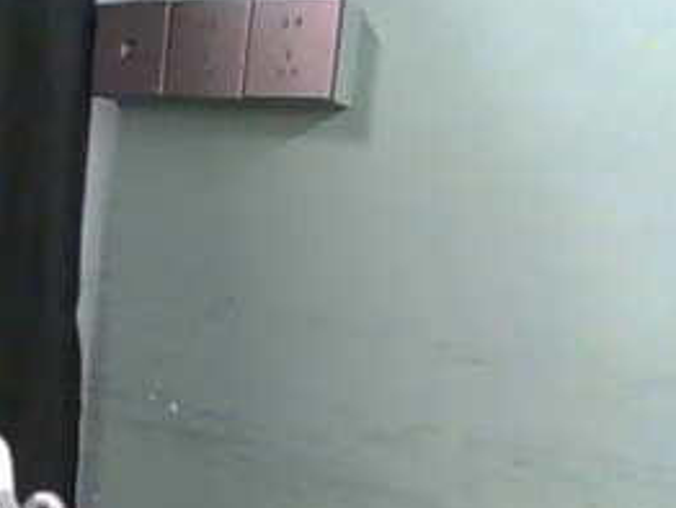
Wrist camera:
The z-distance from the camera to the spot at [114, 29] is 38.5 in.
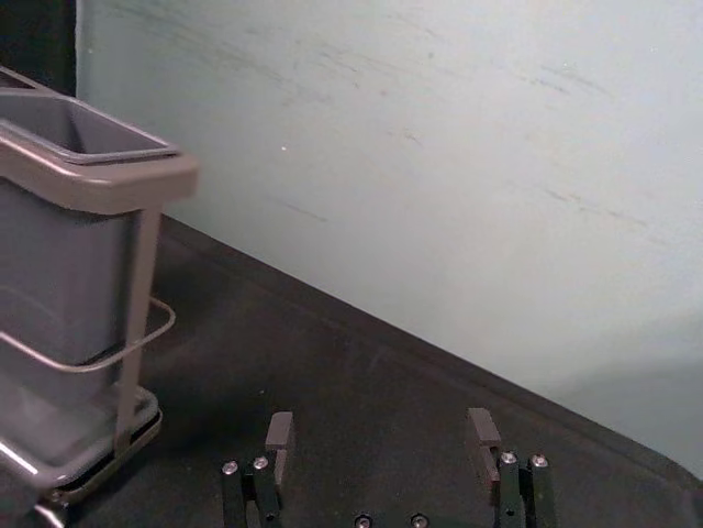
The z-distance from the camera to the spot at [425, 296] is 29.0 in.
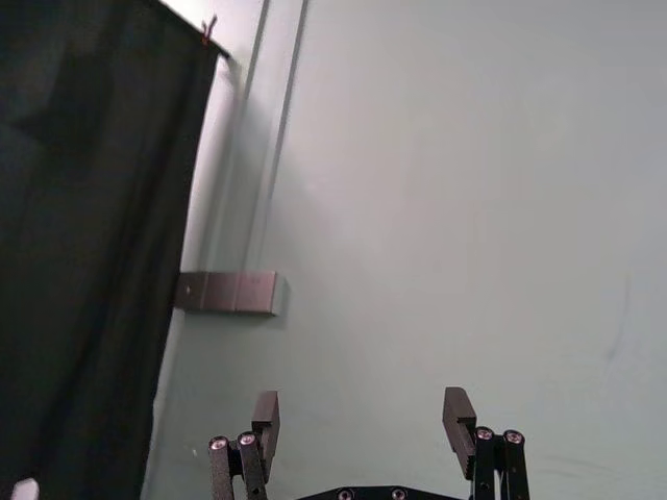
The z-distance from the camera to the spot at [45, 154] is 31.9 in.
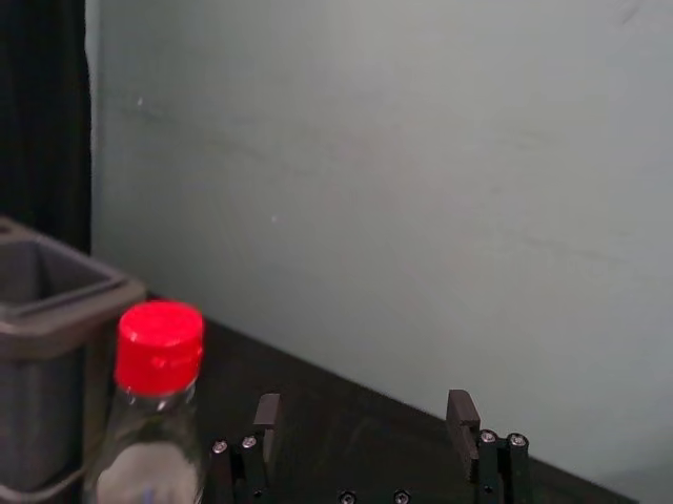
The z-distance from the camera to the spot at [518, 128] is 22.9 in.
